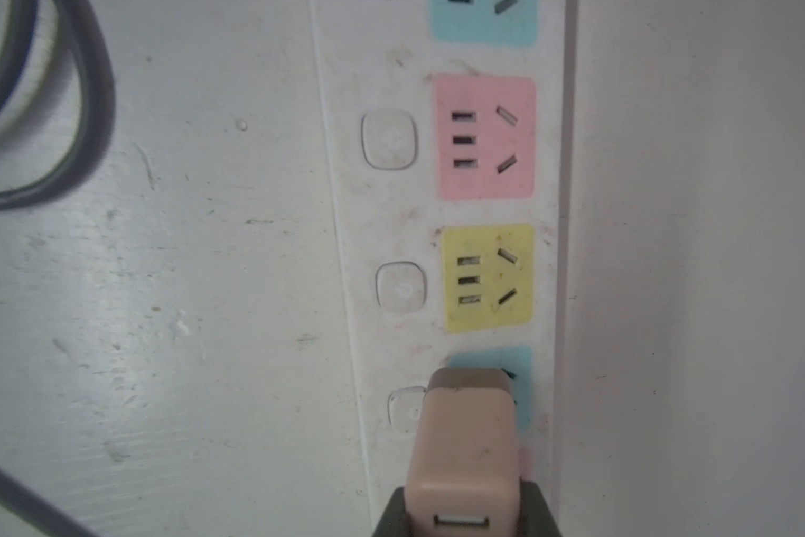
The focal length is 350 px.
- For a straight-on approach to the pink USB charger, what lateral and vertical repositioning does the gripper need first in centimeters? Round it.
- Move the gripper 0 centimetres to the right and 2 centimetres up.
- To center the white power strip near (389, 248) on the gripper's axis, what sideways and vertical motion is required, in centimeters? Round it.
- The sideways and vertical offset from the gripper's axis to the white power strip near (389, 248) is 2 centimetres to the left and 5 centimetres up.
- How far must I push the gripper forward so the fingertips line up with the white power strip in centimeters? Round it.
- 5 centimetres along the approach axis.
